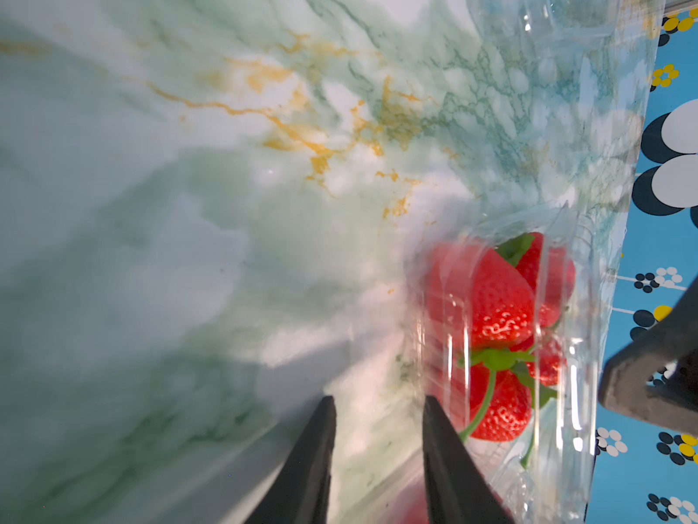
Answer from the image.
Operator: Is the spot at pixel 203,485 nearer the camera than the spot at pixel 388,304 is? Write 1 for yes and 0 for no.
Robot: 1
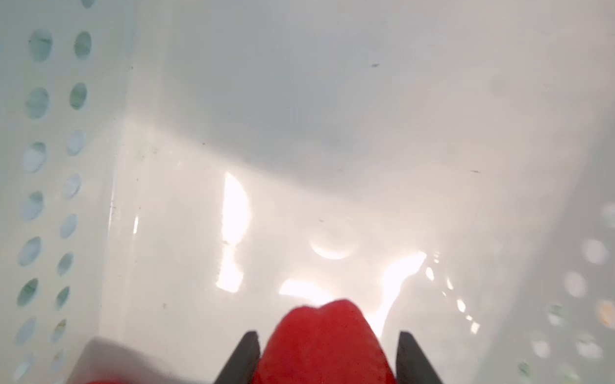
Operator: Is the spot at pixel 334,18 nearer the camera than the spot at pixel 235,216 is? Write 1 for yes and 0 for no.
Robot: 1
